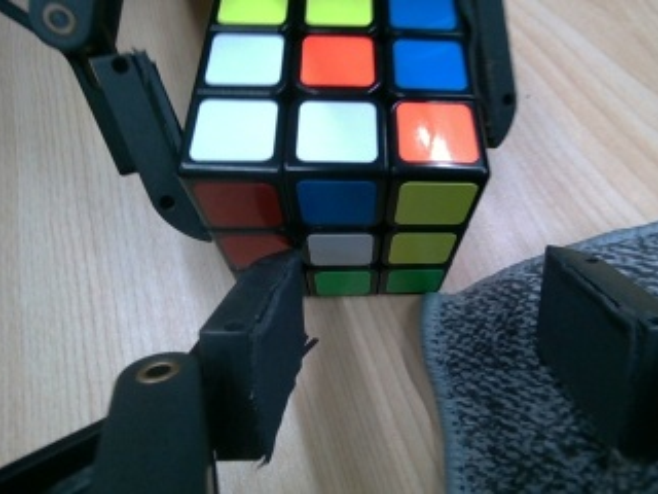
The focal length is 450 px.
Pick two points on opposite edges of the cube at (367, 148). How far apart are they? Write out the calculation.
Real size ≈ 5.6 cm
Endpoints: (184, 148), (484, 148)
Size in the image = 484 − 184 = 300 px
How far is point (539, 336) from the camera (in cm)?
9.1
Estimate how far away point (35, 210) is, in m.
0.134
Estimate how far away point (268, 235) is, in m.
0.088
